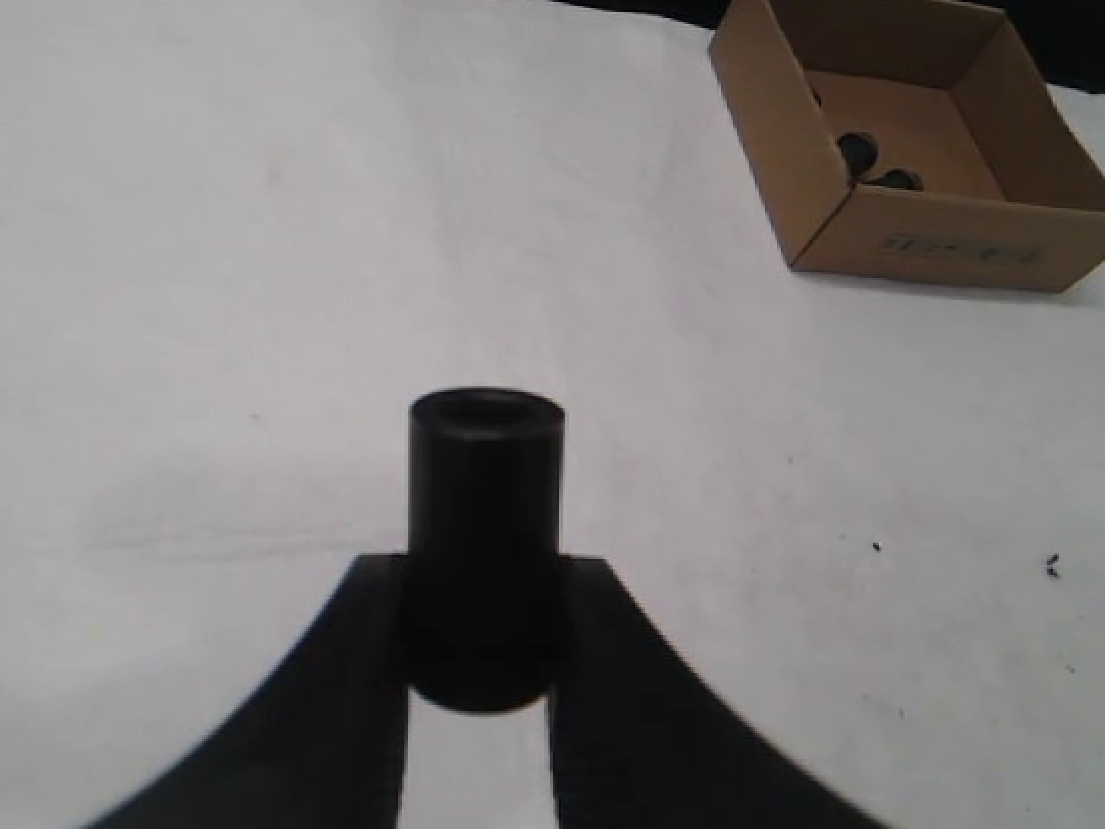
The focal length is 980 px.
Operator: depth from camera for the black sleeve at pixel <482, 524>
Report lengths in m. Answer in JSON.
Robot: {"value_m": 0.108}
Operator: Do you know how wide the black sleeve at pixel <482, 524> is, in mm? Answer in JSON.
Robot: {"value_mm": 17}
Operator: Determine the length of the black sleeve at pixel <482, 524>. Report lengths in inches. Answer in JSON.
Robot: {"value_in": 1.5}
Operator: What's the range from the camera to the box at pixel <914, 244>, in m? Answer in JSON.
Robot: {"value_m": 0.417}
